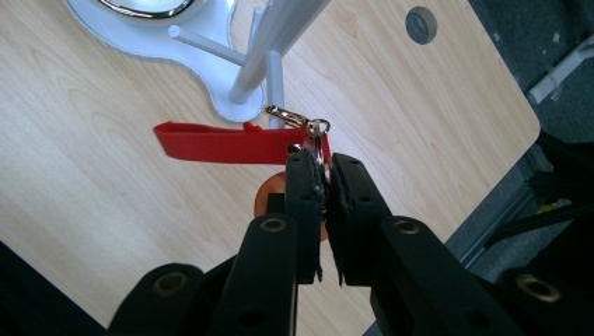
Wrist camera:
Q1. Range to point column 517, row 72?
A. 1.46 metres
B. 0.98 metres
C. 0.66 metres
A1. A

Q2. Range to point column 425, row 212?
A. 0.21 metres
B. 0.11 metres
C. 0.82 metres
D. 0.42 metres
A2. D

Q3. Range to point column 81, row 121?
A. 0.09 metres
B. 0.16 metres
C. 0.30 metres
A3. C

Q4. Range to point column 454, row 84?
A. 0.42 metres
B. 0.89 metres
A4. A

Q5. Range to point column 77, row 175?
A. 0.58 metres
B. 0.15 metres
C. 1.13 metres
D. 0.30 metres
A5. D

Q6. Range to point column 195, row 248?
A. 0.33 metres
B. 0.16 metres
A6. A

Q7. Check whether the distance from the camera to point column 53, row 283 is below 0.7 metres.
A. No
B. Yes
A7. B

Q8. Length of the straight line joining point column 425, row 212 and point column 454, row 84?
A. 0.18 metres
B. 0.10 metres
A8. A

